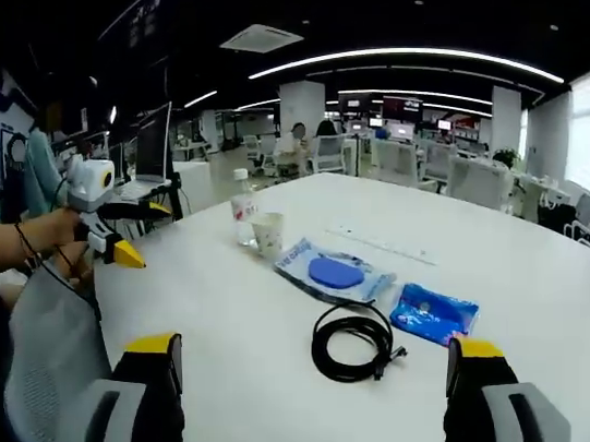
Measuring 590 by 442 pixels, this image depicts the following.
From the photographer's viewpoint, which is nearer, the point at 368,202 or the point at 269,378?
the point at 269,378

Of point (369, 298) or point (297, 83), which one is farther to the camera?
point (297, 83)

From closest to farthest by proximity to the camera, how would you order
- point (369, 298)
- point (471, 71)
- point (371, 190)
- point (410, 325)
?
point (410, 325), point (369, 298), point (371, 190), point (471, 71)

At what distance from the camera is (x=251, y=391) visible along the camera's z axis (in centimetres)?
21.5

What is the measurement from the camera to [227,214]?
75.4cm

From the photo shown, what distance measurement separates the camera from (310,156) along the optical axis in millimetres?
3222

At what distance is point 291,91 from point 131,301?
6200 millimetres

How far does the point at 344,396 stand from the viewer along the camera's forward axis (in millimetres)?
202

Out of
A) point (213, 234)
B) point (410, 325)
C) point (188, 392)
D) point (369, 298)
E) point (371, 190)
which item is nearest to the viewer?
point (188, 392)

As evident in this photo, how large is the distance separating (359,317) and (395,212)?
48.9 centimetres

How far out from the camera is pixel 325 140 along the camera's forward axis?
2.868m

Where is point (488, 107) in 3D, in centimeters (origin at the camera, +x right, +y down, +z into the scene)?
(485.3, -310.3, 381.4)

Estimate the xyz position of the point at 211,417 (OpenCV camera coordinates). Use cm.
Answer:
(-10.2, 21.9, 17.7)

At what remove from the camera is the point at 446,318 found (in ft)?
0.891

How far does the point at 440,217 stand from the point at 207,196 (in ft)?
6.784

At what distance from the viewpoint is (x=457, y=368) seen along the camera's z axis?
60 mm

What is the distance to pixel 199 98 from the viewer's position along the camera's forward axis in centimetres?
509.0

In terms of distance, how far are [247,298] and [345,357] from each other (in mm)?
195

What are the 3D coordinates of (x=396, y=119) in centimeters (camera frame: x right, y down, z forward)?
(145.6, -152.8, 292.8)

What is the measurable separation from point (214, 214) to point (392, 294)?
618mm

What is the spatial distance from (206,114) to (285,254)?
20.317 feet

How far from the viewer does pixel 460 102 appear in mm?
4267

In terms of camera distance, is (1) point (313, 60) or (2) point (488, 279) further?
(1) point (313, 60)
